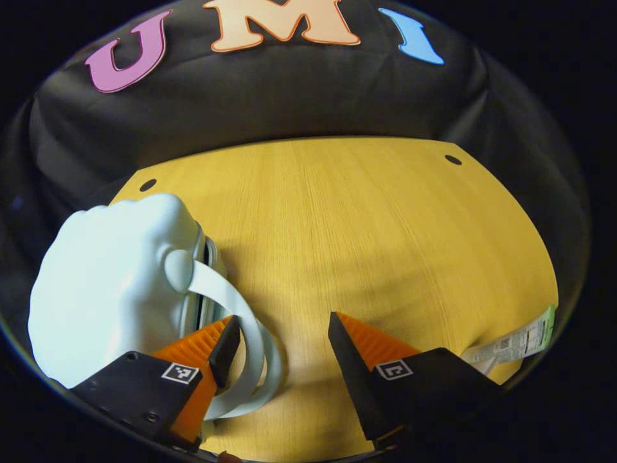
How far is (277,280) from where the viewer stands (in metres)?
0.216

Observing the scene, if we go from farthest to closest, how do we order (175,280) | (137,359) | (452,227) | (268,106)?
(268,106) → (452,227) → (175,280) → (137,359)

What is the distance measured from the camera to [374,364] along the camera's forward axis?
74mm

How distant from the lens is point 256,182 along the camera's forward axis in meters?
0.338

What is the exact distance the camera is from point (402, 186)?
1.073ft

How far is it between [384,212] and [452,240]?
0.119 meters

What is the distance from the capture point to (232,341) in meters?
0.109

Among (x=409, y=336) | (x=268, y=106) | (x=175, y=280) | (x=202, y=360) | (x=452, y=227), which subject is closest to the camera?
(x=202, y=360)

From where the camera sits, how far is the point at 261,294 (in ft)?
0.674

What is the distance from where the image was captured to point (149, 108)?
30.6 centimetres

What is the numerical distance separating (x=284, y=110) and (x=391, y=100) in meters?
0.271

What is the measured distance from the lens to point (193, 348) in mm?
82

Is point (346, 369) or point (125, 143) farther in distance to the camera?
point (125, 143)

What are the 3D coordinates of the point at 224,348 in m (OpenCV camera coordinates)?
(-0.046, 0.077, 0.093)

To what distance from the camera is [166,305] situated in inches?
4.40

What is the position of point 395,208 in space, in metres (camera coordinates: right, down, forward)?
(0.130, -0.038, 0.285)

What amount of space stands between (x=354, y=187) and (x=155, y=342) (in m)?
0.335

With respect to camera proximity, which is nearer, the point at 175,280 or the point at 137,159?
the point at 175,280

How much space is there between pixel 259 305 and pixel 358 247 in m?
0.136

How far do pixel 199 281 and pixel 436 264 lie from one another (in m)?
0.262

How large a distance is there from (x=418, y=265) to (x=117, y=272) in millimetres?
292

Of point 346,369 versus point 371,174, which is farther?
point 371,174

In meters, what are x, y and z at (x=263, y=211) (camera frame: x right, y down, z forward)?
(-0.064, -0.033, 0.286)
